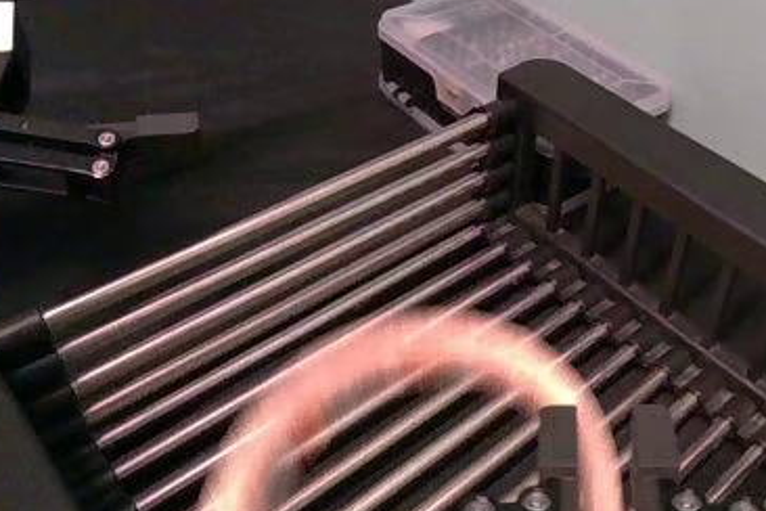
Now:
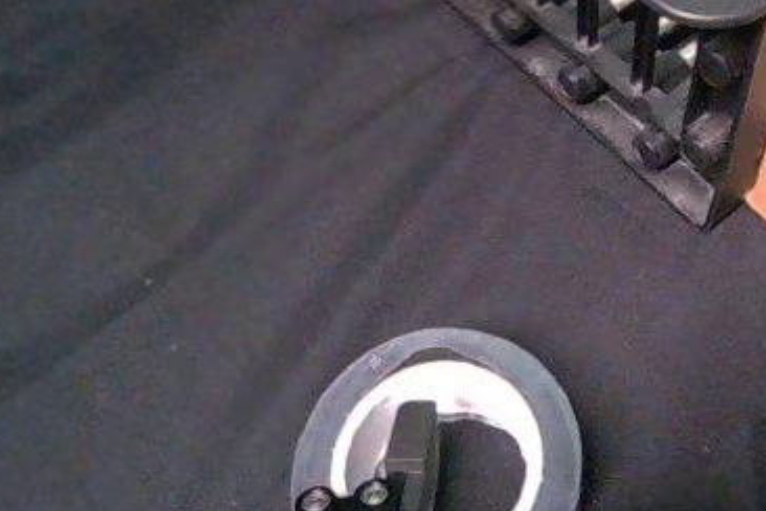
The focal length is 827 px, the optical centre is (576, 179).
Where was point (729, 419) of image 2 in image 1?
out of view
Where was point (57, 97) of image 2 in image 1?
out of view
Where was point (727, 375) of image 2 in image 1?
out of view
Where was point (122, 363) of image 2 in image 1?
out of view
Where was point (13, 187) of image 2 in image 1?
out of view
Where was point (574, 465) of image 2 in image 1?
out of view
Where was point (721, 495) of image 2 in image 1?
out of view
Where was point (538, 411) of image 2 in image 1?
out of view
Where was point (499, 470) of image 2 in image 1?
out of view
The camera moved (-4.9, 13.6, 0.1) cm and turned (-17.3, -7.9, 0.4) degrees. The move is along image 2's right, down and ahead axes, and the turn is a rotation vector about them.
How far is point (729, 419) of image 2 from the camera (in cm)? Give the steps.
Same point in image 1: out of view, so can't triangulate
Estimated depth ≈ 19.4 cm
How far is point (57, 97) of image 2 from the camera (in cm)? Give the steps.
Same point in image 1: out of view, so can't triangulate
Estimated depth ≈ 25.6 cm
